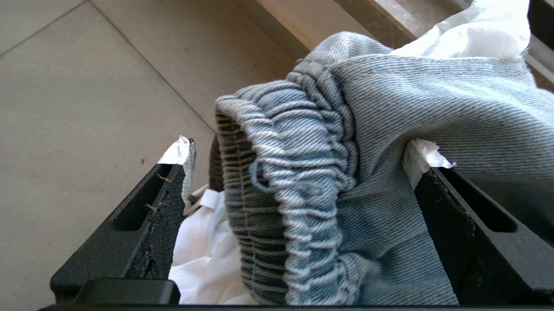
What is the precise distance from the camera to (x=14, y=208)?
541 mm

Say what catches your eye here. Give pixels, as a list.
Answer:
- ribbed waistband [294,185]

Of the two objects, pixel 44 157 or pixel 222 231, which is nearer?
pixel 222 231

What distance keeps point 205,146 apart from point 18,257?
40.3 cm

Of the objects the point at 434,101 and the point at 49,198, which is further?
the point at 49,198

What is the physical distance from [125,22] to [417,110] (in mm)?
744

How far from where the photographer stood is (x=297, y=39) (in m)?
0.578

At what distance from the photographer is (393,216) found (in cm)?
11.6

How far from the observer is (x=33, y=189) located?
55.2cm

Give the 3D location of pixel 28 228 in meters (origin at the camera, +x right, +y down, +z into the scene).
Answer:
(-0.483, 0.139, 0.535)

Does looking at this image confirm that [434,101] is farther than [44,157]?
No

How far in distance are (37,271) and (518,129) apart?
718 millimetres

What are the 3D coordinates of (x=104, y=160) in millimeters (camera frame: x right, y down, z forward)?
(-359, 9, 574)

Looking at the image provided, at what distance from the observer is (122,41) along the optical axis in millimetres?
638

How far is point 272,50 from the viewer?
650 millimetres

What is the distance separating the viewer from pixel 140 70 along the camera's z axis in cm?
62.4

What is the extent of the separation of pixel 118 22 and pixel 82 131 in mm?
270

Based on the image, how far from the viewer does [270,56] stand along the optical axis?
64.7cm
